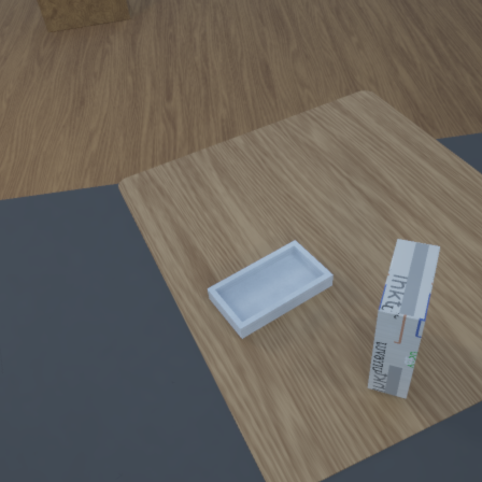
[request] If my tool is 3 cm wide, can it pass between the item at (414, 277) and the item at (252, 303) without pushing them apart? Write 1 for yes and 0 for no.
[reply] 1
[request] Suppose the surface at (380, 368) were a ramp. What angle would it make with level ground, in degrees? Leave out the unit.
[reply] 90
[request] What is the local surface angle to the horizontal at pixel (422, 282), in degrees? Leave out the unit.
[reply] 0
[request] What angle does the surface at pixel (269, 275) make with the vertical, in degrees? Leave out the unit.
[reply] 90
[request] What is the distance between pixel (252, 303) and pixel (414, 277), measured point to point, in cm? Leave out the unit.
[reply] 14
